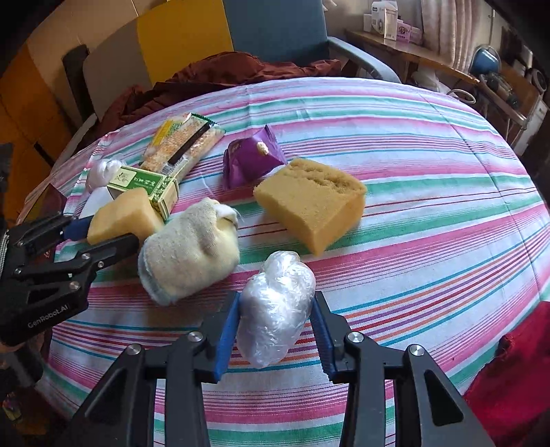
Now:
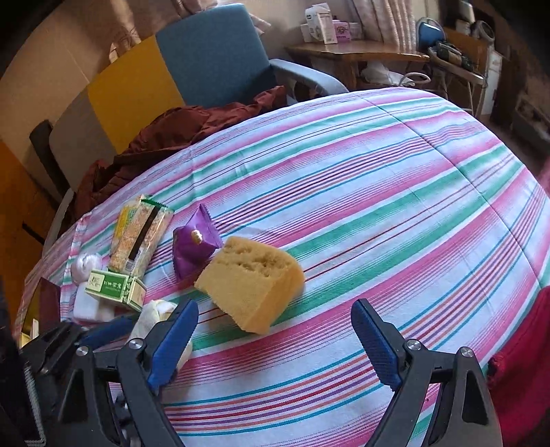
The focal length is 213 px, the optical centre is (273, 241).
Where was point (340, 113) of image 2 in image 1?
[398, 97]
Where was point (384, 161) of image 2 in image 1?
[433, 146]
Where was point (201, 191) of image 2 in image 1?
[258, 121]
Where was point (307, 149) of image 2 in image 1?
[367, 114]
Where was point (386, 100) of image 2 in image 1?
[438, 102]
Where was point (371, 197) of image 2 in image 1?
[420, 169]
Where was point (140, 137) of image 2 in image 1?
[189, 68]
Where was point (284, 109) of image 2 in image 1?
[345, 78]
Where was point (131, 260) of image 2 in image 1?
[171, 164]
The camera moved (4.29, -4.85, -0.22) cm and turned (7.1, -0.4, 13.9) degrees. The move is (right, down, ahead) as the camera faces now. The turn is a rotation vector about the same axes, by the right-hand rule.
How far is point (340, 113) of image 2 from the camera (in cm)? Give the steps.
Match in image 1: (398, 97)
Lens distortion: too large to triangulate
Depth by eye ≈ 28.3 cm
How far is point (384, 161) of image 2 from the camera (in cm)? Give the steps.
Match in image 1: (433, 146)
Lens distortion: too large to triangulate
Depth by eye ≈ 21.1 cm
